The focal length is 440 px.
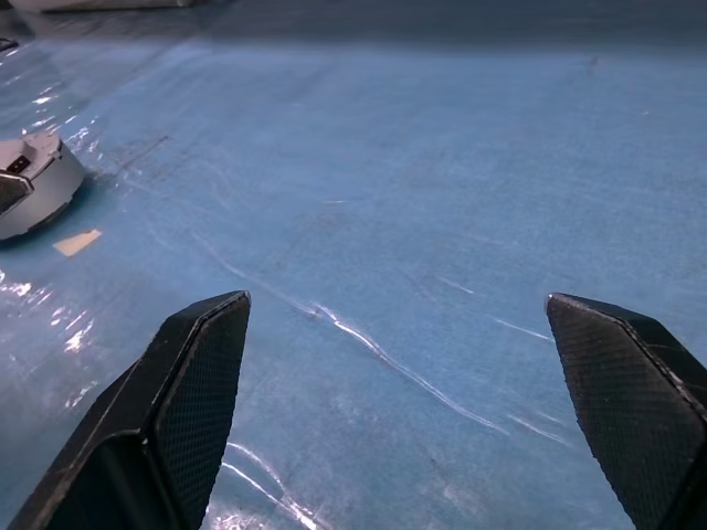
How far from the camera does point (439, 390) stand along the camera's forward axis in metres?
0.16

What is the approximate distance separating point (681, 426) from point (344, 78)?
0.36m

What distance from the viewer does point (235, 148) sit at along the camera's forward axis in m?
0.33

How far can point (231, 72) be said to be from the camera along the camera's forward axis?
1.461 ft

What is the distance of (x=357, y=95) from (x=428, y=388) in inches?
10.08

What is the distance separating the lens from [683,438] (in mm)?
61

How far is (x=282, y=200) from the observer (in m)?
0.26

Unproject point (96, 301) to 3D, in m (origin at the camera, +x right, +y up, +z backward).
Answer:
(-0.137, -0.019, -0.238)

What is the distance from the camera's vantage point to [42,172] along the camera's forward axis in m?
0.29

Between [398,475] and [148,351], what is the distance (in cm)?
10.0

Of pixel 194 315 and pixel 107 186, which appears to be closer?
pixel 194 315

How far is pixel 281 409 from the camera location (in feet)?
0.55

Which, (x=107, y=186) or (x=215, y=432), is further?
(x=107, y=186)

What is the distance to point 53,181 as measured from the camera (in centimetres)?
29.8

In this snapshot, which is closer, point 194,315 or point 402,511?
point 194,315

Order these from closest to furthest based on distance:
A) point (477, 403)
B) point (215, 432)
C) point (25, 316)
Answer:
point (215, 432), point (477, 403), point (25, 316)

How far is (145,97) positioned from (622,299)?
0.47 meters

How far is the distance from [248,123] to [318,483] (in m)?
0.29

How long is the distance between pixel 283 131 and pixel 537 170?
184 millimetres

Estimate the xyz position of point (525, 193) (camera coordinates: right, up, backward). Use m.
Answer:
(0.090, 0.037, -0.219)

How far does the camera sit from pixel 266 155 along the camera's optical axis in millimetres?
308

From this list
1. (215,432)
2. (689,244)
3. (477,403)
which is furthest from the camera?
(689,244)

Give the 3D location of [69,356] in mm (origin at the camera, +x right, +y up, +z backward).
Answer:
(-136, -43, -213)
